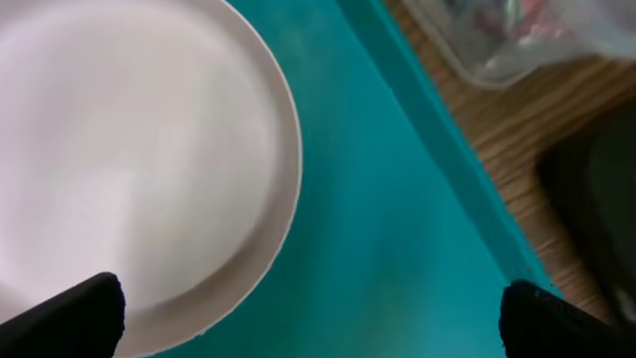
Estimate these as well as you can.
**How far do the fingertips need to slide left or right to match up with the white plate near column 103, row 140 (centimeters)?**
left: 10.4

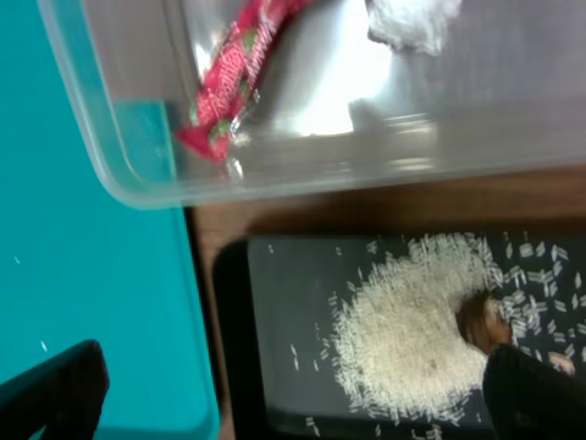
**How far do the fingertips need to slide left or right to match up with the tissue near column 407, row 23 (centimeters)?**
right: 5.3

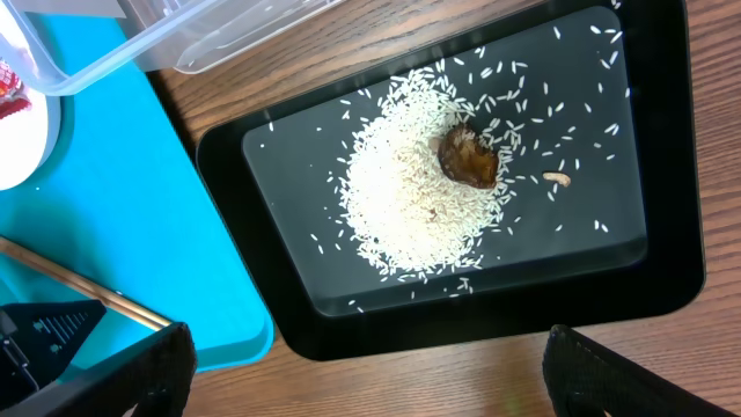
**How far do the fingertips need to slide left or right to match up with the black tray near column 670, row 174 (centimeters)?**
right: 17.0

